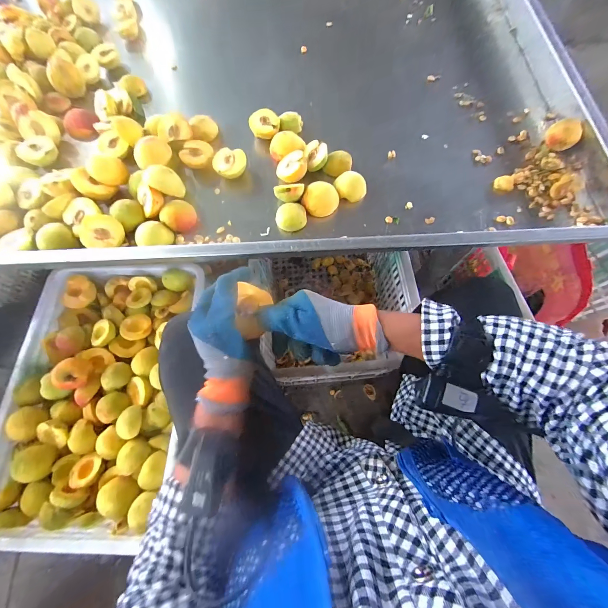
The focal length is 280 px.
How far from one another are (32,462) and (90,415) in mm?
107

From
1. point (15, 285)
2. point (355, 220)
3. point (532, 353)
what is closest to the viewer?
point (532, 353)

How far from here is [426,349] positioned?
27.2cm

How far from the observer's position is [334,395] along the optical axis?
2.496ft

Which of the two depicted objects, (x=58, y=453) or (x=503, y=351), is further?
(x=58, y=453)

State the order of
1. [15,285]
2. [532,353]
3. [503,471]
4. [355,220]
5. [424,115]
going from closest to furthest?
[532,353] → [503,471] → [355,220] → [424,115] → [15,285]

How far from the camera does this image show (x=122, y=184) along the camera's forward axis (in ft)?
1.67

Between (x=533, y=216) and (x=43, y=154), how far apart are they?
0.91 meters

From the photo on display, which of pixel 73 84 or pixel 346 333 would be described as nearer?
pixel 346 333

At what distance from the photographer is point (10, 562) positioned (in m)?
0.64

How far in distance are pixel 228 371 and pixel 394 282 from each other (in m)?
0.49

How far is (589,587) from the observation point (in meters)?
0.14

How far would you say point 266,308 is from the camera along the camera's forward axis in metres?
0.31

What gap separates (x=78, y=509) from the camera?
0.50m

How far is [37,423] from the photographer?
527mm

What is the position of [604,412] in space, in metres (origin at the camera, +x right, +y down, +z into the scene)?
(0.227, 0.082, 0.209)

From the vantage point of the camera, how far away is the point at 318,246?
41.9cm

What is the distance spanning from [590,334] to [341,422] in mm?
602

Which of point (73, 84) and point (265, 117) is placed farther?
point (73, 84)

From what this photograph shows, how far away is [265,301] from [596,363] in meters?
0.31

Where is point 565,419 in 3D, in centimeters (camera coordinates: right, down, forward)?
(21.9, 9.7, 23.1)

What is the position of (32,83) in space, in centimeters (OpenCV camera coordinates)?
(-53.8, -43.6, 54.5)

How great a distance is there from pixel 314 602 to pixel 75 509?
0.58 metres
